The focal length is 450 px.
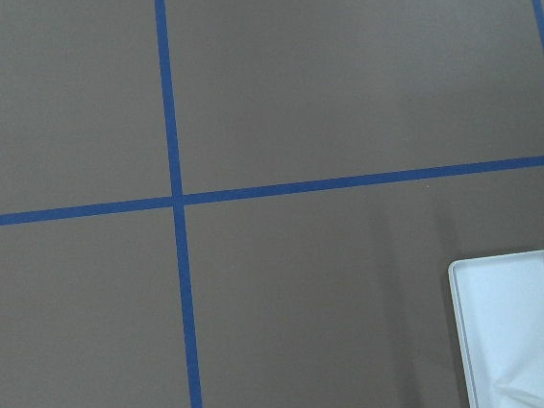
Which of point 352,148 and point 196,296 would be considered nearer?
point 196,296

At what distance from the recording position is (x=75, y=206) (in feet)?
1.370

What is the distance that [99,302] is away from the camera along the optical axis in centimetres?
40.7

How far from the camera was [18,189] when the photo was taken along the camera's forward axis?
0.417 metres

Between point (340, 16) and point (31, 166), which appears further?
point (340, 16)

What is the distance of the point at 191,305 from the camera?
0.412 meters

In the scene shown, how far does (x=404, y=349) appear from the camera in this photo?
41.8 centimetres

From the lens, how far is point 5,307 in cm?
40.2

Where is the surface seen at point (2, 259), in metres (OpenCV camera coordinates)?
(-0.244, 0.050, 0.407)

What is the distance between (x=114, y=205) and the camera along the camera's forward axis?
42.0cm

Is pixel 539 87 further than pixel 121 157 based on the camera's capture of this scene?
Yes

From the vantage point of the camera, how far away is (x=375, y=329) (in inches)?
16.50

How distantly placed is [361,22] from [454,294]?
0.288 m

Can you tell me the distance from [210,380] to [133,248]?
13.9 cm

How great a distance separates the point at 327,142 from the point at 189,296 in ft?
0.647

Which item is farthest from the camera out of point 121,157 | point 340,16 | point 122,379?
point 340,16

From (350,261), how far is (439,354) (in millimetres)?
120

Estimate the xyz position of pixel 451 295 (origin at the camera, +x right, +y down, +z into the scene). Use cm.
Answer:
(17.1, 8.7, 42.8)

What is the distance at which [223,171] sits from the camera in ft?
1.413

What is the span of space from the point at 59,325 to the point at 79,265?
2.18 inches

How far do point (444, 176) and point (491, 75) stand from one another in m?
0.122

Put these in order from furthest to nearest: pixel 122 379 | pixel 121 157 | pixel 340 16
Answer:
1. pixel 340 16
2. pixel 121 157
3. pixel 122 379

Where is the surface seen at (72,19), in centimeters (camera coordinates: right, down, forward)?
(-19.8, -18.3, 44.2)
